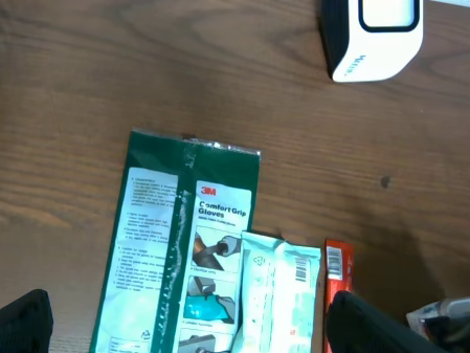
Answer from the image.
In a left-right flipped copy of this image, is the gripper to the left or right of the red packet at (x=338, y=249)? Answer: right
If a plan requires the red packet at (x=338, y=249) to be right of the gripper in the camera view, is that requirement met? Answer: yes
